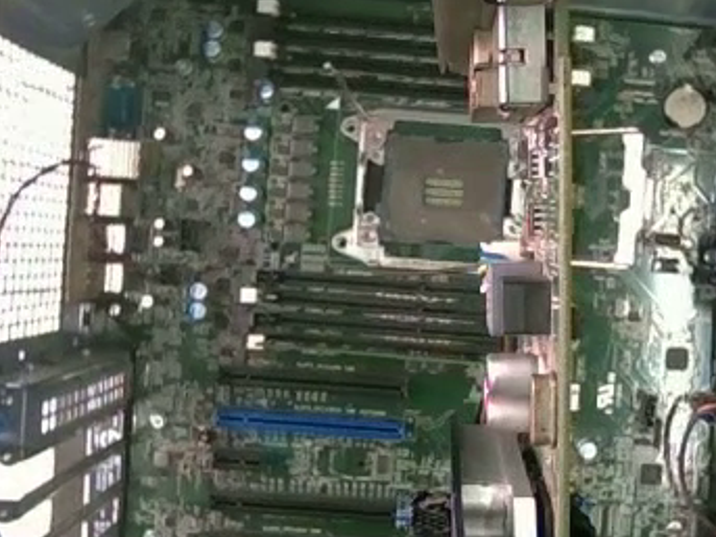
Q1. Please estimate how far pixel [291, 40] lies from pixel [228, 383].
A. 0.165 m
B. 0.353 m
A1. A

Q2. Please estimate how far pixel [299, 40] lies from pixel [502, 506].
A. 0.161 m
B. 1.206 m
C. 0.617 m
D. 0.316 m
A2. D

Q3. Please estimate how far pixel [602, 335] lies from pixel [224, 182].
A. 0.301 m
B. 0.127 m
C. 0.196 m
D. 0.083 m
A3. C

